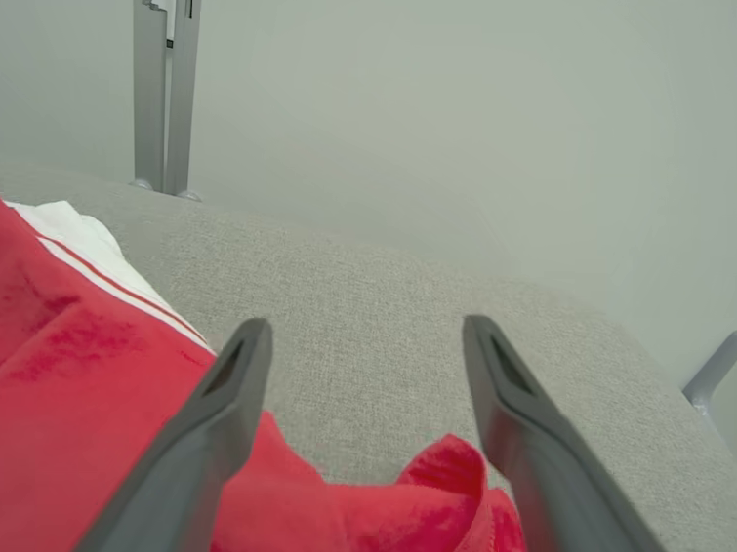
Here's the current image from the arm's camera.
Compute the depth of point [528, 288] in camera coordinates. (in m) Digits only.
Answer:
0.443
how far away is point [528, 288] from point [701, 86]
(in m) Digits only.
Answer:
0.423
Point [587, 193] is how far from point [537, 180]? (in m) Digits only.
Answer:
0.077
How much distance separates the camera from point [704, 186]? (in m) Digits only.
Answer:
0.699
